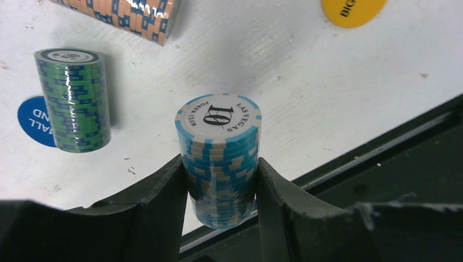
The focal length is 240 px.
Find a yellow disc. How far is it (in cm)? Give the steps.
Pixel: (349, 13)
Edge pixels: (325, 14), (377, 14)
Apparent size = 377 - 325 = 52 px
Actual size ≈ 3.8 cm
Distance from the camera = focal length * actual size / apparent size = 240 * 3.8 / 52 = 17.5 cm
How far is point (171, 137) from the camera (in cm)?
21.8
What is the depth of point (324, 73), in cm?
19.3
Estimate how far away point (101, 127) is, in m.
0.181
